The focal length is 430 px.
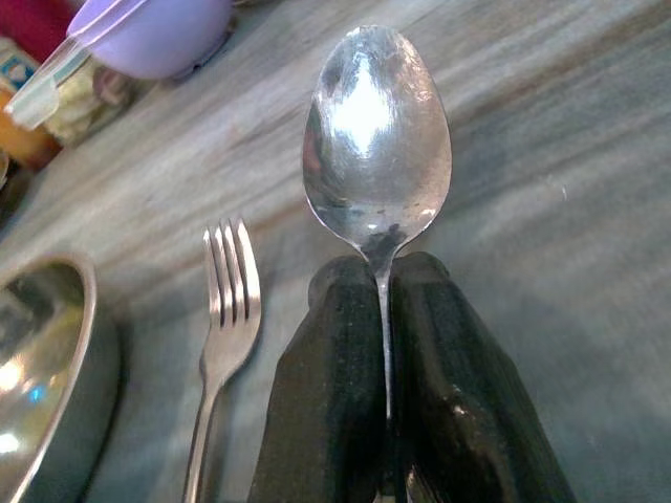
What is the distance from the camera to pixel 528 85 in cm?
13.3

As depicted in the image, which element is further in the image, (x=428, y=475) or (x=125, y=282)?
(x=125, y=282)

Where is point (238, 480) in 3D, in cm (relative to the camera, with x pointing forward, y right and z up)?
(10.8, -2.5, -6.0)

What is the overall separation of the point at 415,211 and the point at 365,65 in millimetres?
42

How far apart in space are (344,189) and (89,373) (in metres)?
0.101

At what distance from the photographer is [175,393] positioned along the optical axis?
14.1 centimetres

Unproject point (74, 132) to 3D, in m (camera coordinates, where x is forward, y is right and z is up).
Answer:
(0.395, -0.245, 0.108)

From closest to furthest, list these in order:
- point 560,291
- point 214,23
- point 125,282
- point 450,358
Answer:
point 450,358, point 560,291, point 125,282, point 214,23

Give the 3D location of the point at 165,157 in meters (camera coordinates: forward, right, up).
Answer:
(0.281, -0.114, 0.060)

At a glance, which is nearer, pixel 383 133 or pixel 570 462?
pixel 570 462

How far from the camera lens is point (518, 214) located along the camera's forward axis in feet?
0.362

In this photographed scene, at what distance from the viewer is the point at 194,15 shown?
31.4 cm

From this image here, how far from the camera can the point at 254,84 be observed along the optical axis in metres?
0.269

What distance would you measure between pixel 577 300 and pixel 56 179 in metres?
0.450

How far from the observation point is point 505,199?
114mm

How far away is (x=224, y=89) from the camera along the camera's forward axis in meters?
0.294

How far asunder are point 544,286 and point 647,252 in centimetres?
2.1

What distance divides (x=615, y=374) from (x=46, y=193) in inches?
17.96

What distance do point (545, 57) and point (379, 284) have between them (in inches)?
3.82

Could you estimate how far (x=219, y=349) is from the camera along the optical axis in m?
0.127

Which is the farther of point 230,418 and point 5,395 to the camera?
point 5,395

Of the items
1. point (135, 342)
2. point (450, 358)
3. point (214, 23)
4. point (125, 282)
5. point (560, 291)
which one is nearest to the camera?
point (450, 358)

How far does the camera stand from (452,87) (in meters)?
0.153
